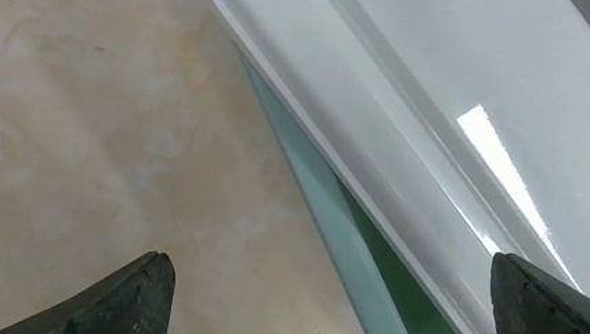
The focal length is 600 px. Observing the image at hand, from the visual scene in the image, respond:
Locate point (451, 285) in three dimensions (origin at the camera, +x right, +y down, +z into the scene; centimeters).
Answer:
(4.6, 3.5, 17.1)

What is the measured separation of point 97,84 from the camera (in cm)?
34.4

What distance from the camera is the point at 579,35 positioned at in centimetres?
18.6

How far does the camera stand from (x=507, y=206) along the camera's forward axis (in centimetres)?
17.6

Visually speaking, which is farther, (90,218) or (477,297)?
(90,218)

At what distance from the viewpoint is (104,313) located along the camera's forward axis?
0.11 m

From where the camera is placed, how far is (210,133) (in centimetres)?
34.3

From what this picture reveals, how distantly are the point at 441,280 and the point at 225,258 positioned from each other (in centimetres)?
18.3

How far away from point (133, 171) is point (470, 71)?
8.48 inches

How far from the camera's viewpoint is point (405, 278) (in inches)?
7.85

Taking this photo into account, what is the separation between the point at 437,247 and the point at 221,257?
18.6cm

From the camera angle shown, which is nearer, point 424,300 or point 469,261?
point 469,261

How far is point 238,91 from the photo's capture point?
34.6 centimetres

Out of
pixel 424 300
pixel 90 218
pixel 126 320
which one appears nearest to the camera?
pixel 126 320

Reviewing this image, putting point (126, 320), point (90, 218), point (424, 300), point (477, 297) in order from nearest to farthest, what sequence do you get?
point (126, 320) → point (477, 297) → point (424, 300) → point (90, 218)

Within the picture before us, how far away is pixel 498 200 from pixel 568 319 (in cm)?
8.3

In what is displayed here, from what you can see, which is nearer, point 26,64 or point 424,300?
point 424,300

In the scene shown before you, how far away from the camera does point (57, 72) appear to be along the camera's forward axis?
0.34 m

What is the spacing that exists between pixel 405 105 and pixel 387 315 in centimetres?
6.9

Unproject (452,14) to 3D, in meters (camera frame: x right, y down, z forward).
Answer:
(0.049, -0.047, 0.184)

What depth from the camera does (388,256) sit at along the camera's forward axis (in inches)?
7.87

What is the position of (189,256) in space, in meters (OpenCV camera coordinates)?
(-0.058, 0.050, 0.335)

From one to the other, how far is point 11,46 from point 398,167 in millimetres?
264
